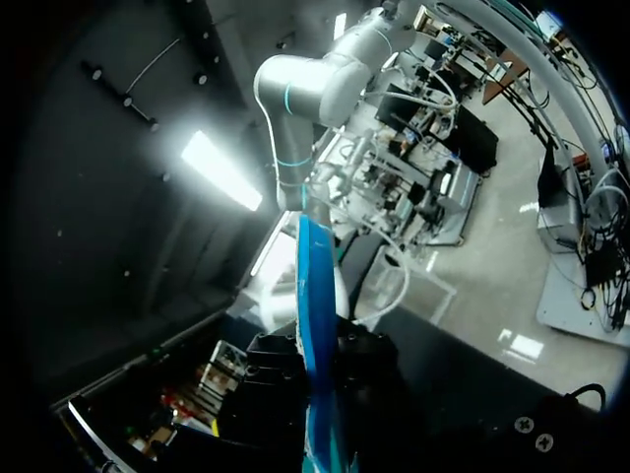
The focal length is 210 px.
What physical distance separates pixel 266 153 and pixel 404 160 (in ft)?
9.027

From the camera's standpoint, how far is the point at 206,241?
374.7cm

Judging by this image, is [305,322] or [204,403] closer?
[305,322]

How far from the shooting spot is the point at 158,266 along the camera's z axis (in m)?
2.651

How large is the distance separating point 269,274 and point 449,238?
14.073 ft

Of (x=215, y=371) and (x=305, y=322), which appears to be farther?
(x=215, y=371)

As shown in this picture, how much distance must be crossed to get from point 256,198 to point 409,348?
3635 millimetres

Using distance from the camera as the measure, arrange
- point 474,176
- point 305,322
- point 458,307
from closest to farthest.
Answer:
1. point 305,322
2. point 458,307
3. point 474,176

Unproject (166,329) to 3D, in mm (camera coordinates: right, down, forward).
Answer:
(-3110, 1764, 3072)

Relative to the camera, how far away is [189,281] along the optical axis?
12.315 ft

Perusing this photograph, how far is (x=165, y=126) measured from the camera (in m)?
1.568

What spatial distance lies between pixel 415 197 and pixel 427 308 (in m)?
1.231

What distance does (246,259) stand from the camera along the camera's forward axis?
512.2 centimetres

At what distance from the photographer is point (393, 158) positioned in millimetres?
1836

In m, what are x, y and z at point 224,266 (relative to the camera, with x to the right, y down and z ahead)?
(-2.492, 0.634, 4.985)

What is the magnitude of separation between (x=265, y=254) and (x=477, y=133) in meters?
4.874

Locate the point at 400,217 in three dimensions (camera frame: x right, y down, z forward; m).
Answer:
(1.244, -0.390, 3.098)

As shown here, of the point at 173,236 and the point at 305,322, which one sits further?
the point at 173,236

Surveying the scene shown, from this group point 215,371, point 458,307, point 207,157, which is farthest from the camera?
point 215,371

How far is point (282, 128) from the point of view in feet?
1.193

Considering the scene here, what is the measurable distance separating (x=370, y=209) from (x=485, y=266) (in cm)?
372.1

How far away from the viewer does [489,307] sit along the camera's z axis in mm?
880

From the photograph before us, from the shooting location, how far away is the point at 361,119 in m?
4.838
